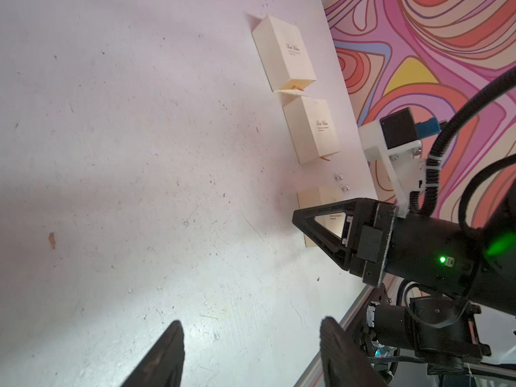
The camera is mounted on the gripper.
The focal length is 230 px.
Input: How far are you from the cream box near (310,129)? Measure from the fingertips.
[A] 896 mm [B] 527 mm [C] 310 mm
Output: C
